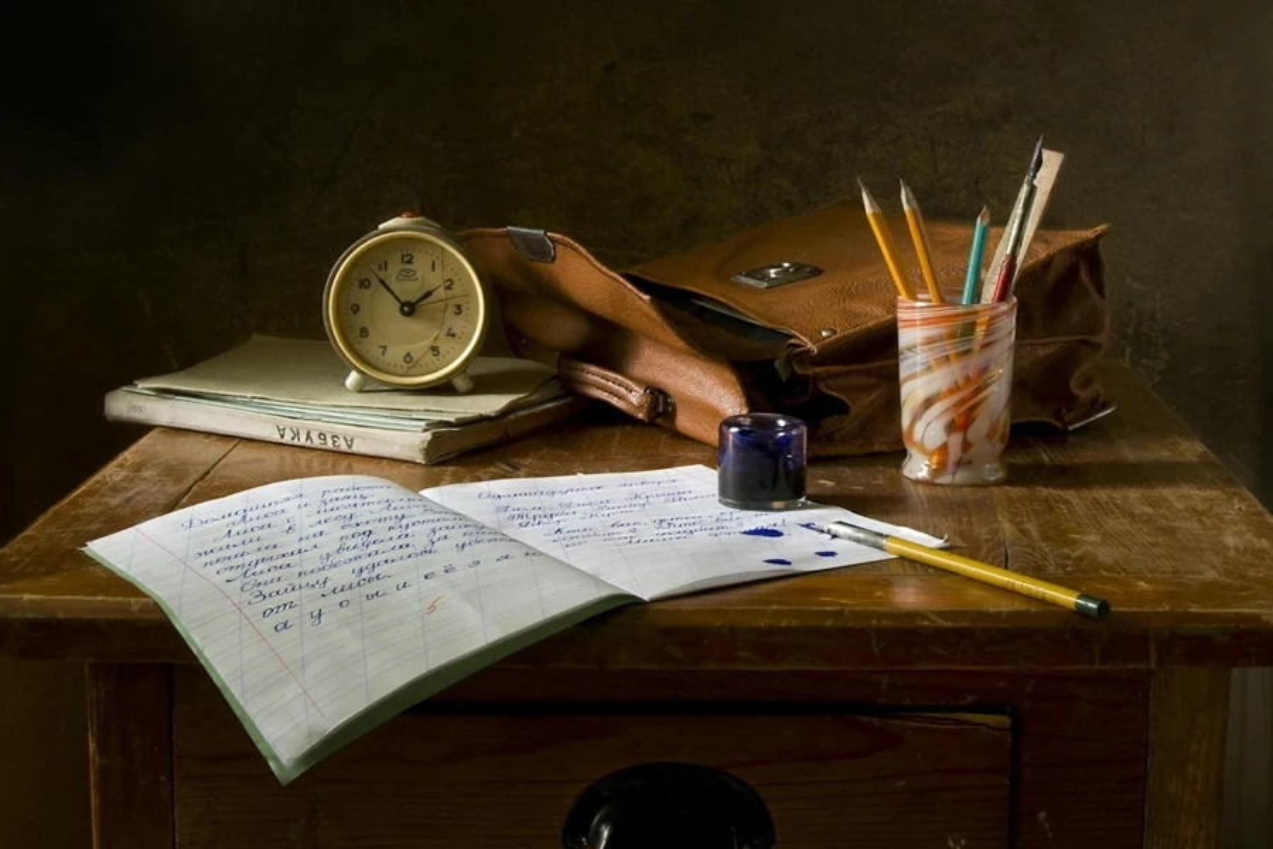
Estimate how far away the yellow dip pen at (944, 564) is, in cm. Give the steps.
Edges: (821, 524), (1108, 614)
Physical size across the line of sight ≈ 15.5 cm
Size in the image = √((1108 - 821)² + (614 - 524)²) = 301 px
Focal length ≈ 3090 px
Distance from the camera = focal length × physical size / size in the image = 3090 × 15.5 / 301 = 159.1 cm
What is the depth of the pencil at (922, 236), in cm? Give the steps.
Edges: (902, 180), (938, 304)
Physical size across the line of sight ≈ 7.3 cm
Size in the image = √((938 - 902)² + (304 - 180)²) = 129 px
Distance from the camera = focal length × physical size / size in the image = 3090 × 7.3 / 129 = 174.9 cm
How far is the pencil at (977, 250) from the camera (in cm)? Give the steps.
Edges: (986, 207), (969, 305)
Physical size across the line of sight ≈ 5.7 cm
Size in the image = √((986 - 969)² + (305 - 207)²) = 99 px
Distance from the camera = focal length × physical size / size in the image = 3090 × 5.7 / 99 = 177.9 cm
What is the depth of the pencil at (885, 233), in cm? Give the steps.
Edges: (860, 181), (909, 300)
Physical size across the line of sight ≈ 7.4 cm
Size in the image = √((909 - 860)² + (300 - 181)²) = 129 px
Distance from the camera = focal length × physical size / size in the image = 3090 × 7.4 / 129 = 177.3 cm
